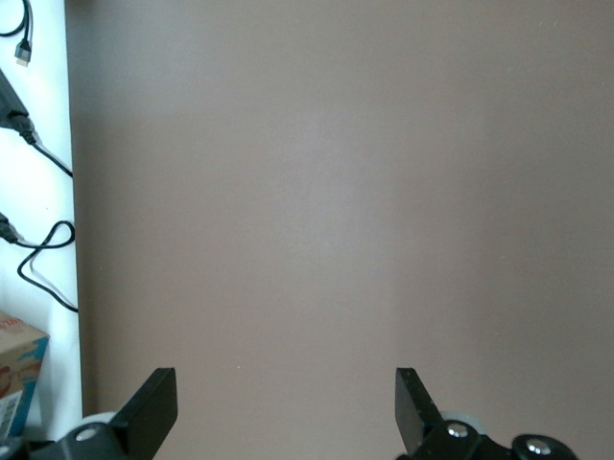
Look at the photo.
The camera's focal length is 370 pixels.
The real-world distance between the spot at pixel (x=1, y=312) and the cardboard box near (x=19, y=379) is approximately 0.11 m.
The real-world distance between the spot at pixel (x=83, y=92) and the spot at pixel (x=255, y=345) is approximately 0.48 m.
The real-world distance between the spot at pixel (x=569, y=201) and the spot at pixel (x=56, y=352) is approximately 0.77 m.
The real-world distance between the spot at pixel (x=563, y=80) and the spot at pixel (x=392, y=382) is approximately 0.44 m.
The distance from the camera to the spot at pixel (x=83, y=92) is 0.58 m.
